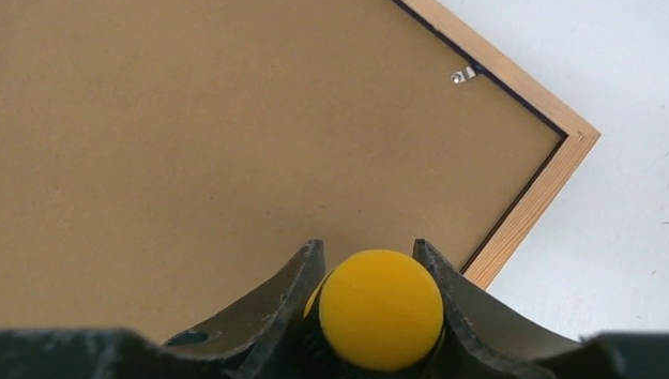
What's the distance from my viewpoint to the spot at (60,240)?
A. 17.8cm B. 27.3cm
B
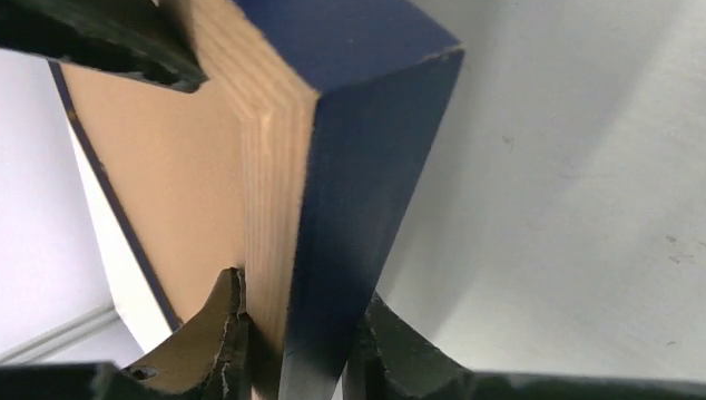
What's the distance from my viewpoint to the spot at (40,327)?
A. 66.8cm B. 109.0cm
A
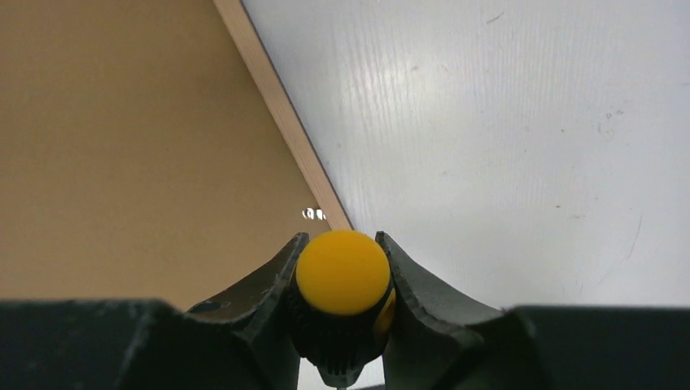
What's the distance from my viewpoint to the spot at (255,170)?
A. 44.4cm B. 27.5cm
B
